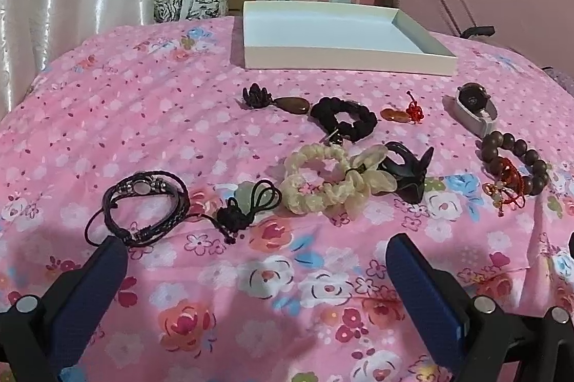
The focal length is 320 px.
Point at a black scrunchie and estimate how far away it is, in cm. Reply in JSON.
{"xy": [324, 111], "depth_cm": 31.8}
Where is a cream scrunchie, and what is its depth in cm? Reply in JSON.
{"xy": [364, 181], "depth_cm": 21.4}
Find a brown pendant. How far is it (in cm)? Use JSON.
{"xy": [293, 104], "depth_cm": 34.4}
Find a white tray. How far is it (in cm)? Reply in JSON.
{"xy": [284, 35], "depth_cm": 51.0}
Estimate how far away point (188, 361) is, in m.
0.149
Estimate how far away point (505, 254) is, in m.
0.181
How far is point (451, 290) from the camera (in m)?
0.069
